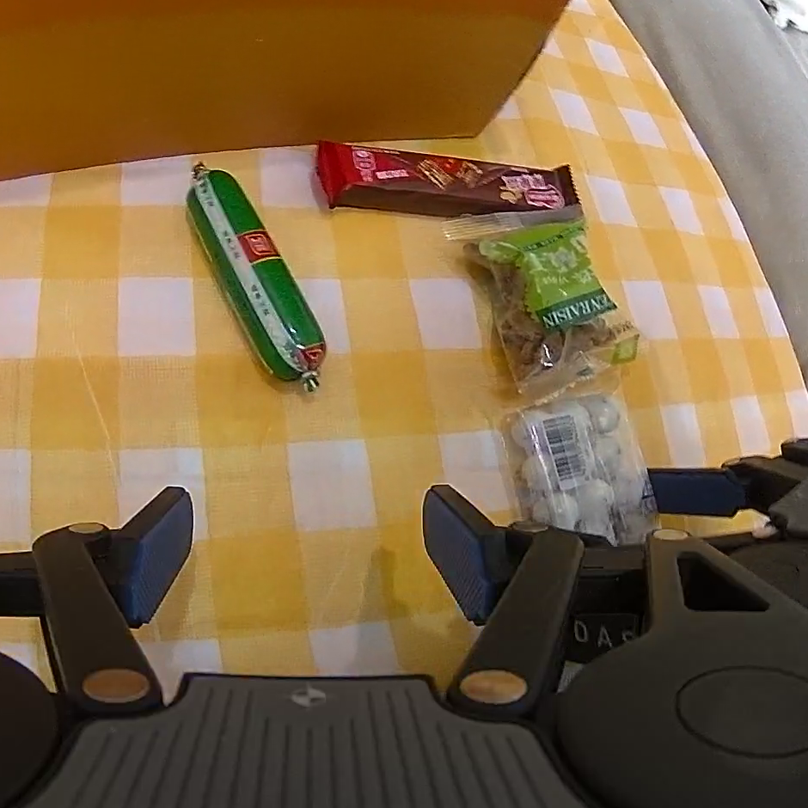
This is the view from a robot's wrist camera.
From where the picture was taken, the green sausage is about 22 centimeters away.
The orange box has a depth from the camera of 20 centimeters.
